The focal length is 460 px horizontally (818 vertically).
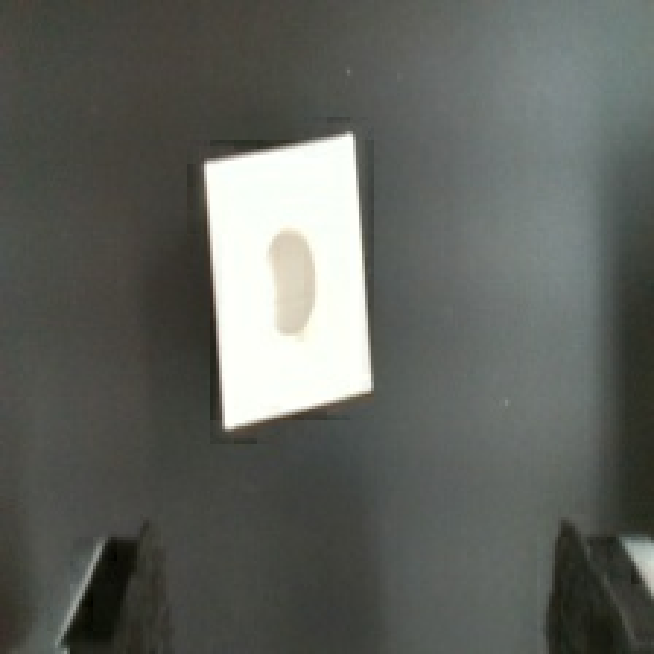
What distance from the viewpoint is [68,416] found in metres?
0.117

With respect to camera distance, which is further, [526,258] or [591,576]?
[526,258]

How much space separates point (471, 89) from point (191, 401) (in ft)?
0.301

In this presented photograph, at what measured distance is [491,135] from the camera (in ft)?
0.434

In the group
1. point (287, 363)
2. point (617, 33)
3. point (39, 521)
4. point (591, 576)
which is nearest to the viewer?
point (591, 576)

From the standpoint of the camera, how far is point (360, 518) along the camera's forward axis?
126mm

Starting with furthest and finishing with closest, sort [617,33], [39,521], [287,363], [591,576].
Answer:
[617,33]
[39,521]
[287,363]
[591,576]

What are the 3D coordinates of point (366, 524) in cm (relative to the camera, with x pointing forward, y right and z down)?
(12.6, 1.0, 3.1)

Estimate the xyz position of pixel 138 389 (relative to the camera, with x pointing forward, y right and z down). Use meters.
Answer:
(0.119, -0.050, 0.010)

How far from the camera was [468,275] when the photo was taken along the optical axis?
13.1 centimetres

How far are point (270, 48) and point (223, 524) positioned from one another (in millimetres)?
73

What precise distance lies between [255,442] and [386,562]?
0.040m

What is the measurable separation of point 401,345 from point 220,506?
0.055 metres

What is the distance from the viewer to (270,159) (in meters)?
0.095

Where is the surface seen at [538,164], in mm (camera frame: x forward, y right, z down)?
(134, 60, -26)

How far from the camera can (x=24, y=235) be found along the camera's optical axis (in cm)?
11.7

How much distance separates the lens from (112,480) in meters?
0.118

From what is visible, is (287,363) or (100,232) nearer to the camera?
(287,363)

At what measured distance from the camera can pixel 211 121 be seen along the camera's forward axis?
123 millimetres

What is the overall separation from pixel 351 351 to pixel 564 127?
0.270 ft

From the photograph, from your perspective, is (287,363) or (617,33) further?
(617,33)

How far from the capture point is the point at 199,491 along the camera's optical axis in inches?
4.76

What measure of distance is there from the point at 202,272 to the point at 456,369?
0.071 m
